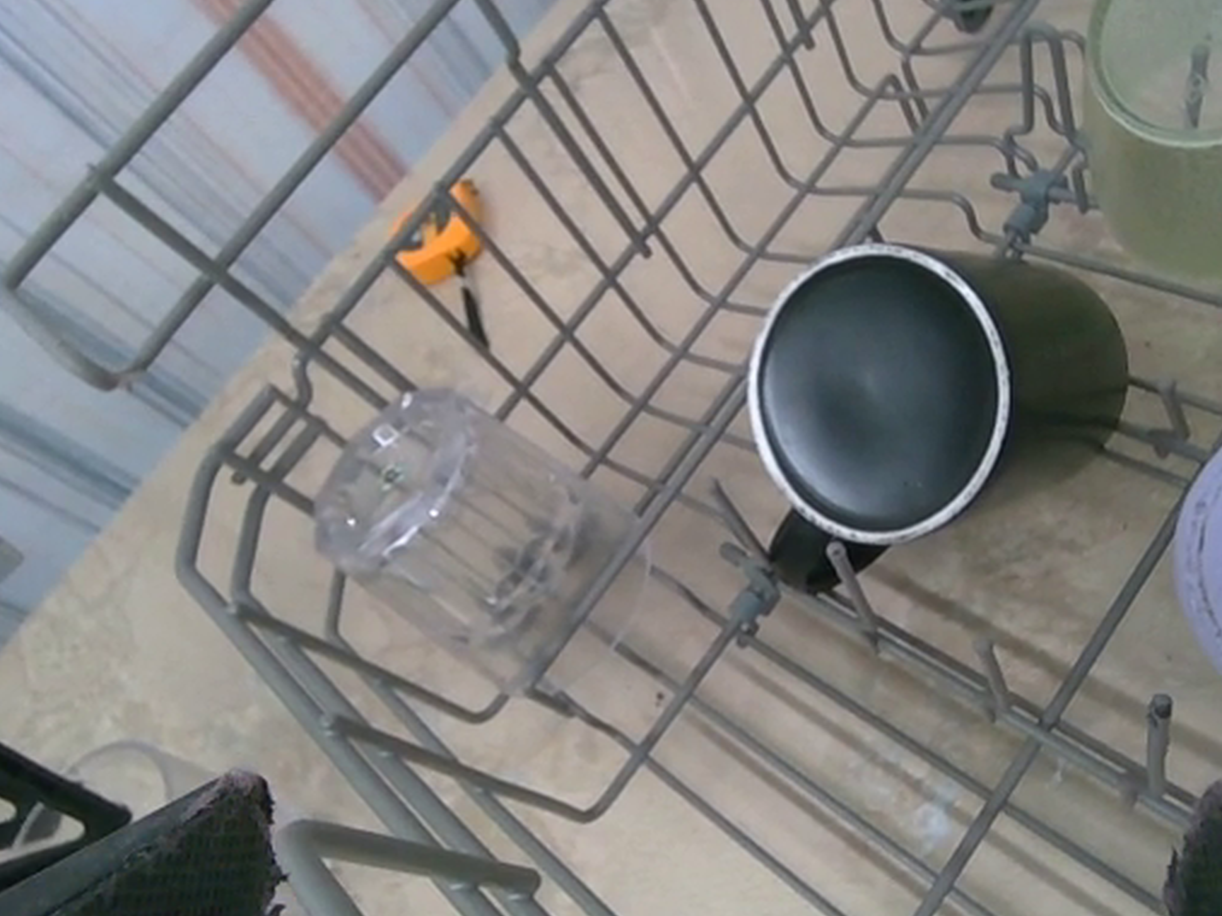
Input: To push the base-up black cup off the farther of the photo's left and right edges, which side of it do I poke, right or left?
Output: Right.
Input: Which half of the photo could you skip when looking for the part of the rack at column 900, row 743, right or left?
Output: Left.
